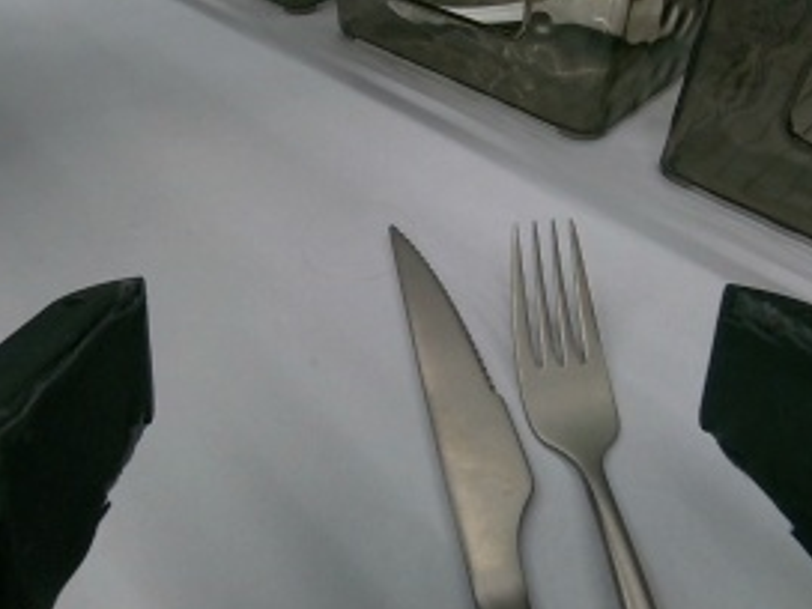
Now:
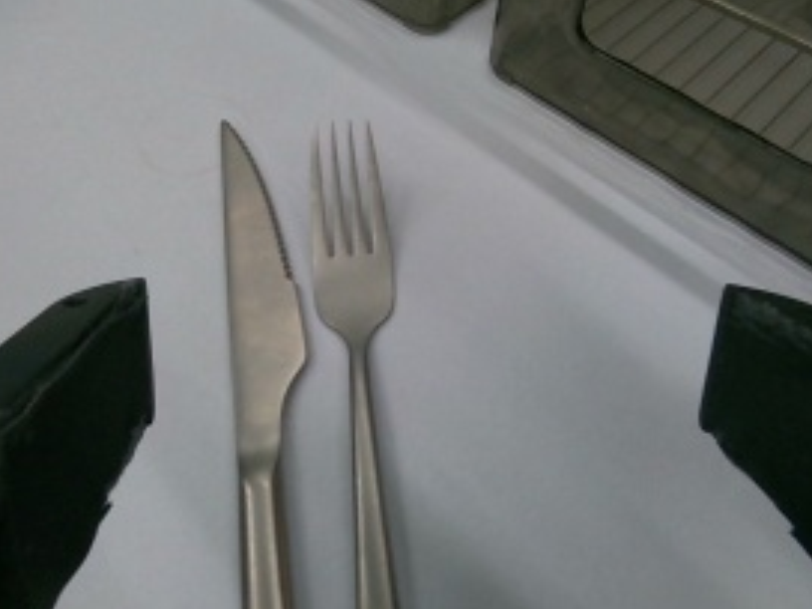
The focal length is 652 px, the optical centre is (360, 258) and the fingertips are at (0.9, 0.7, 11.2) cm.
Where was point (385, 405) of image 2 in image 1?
[641, 543]
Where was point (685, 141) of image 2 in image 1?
out of view
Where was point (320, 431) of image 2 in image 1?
[569, 575]
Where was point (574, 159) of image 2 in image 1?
[781, 262]
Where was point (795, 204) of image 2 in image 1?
out of view
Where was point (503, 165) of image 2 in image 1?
[704, 269]
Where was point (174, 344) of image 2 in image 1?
[371, 467]
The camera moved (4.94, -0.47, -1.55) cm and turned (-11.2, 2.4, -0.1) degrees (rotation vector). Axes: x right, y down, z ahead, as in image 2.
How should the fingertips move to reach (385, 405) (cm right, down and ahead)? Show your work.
In image 1: (641, 543)
Lens distortion: small
Corrected for the turn = (641, 543) rotated by (11.2, -2.4, 0.1) degrees = (593, 399)
Shift in x = 593 - 385 = 208 px
Pixels from centre = 593 - 360 = 233 px
Depth = (focal length * move right - pixels from centre * move ahead) / shift = (652 * 4.94 - 233 * (-1.55)) / 208 = (3220.88 - (-361.15)) / 208 = 3582.03 / 208 = 17.2 cm
Right of the camera = (x - centre x) * depth / focal length = (385 - 360) * 17.2 / 652 = 0.7 cm
Down from the camera = (y - centre y) * depth / focal length = (405 - 258) * 17.2 / 652 = 3.9 cm
Offset = (right, down, depth) - fingertips = (0.7, 3.9, 17.2) - (0.9, 0.7, 11.2) = (-0.2, 3.2, 6.0) cm
Is that point where the fingertips would close? no
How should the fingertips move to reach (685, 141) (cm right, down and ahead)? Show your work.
In image 1: out of view, so can't triangulate
Depth by eye: about 19.3 cm
Right of the camera = (x - centre x) * depth / focal length = (685 - 360) * 19.3 / 652 = 9.6 cm
Down from the camera = (y - centre y) * depth / focal length = (141 - 258) * 19.3 / 652 = -3.5 cm
Offset = (right, down, depth) - fingertips = (9.6, -3.5, 19.3) - (0.9, 0.7, 11.2) = (8.7, -4.2, 8.1) cm
Is that point where the fingertips would close? no
